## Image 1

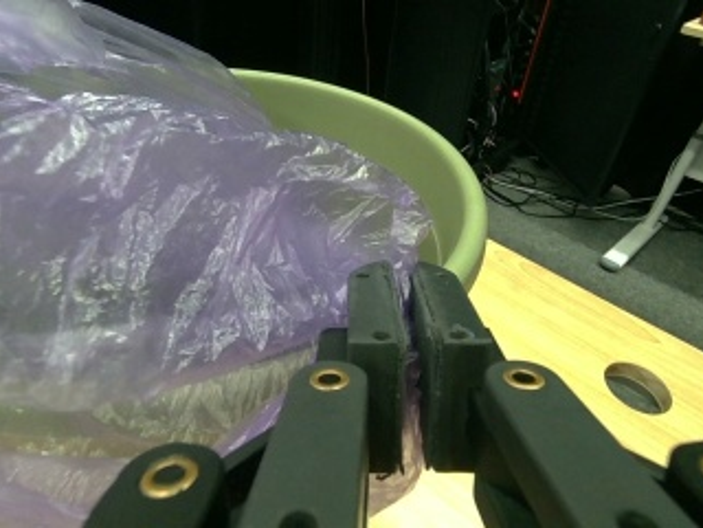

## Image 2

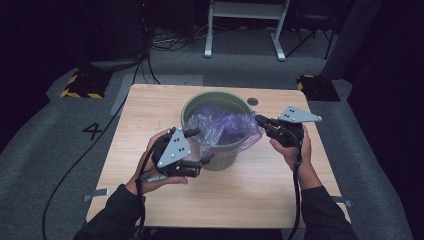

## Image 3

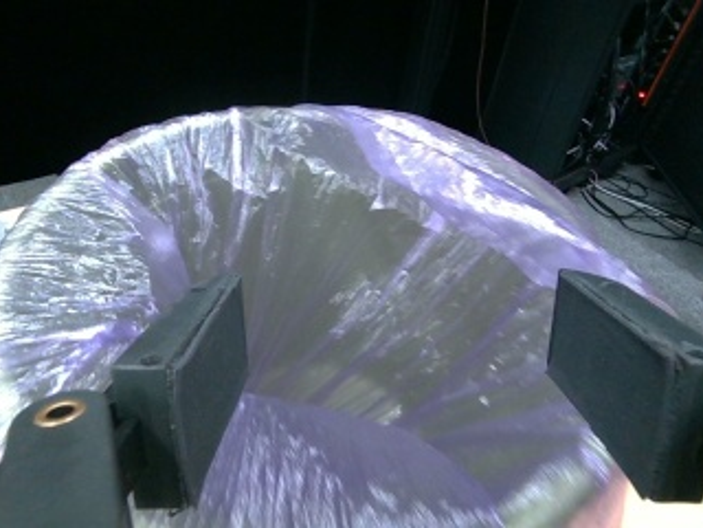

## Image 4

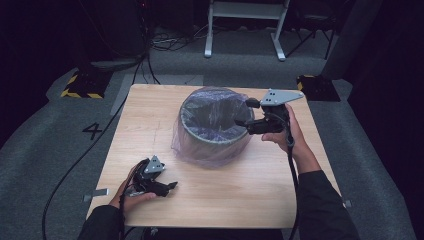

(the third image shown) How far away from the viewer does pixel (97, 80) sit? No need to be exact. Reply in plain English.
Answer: The range from the camera to pixel (97, 80) is 1116 millimeters.
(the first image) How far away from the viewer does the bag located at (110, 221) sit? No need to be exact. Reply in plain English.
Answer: The bag located at (110, 221) sits 131 millimeters from the camera.
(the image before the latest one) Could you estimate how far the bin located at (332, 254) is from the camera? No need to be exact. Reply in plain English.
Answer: The distance between the lens and the bin located at (332, 254) is 227 millimeters.
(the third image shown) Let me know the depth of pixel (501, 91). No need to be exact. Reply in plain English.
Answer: Along the camera's viewing axis, pixel (501, 91) is 1568 millimeters out.
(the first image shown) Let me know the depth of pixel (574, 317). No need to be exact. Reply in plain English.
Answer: Pixel (574, 317) appears at a camera distance of 424 millimeters.
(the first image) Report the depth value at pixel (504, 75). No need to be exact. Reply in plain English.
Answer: Seen from the camera, pixel (504, 75) lies at a depth of 1821 millimeters.
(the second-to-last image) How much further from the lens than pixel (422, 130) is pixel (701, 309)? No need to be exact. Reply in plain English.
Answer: Compared with pixel (422, 130), pixel (701, 309) is farther from the lens by 1165 millimeters.
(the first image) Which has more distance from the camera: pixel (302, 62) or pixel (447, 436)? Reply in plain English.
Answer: Comparing how far pixel (447, 436) and pixel (302, 62) are from the camera, the farther is pixel (302, 62).
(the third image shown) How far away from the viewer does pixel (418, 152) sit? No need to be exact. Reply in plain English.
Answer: From the lens, pixel (418, 152) is about 226 millimeters away.
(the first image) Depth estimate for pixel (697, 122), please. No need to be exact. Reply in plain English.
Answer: Measured from the camera, pixel (697, 122) is 1604 millimeters away.
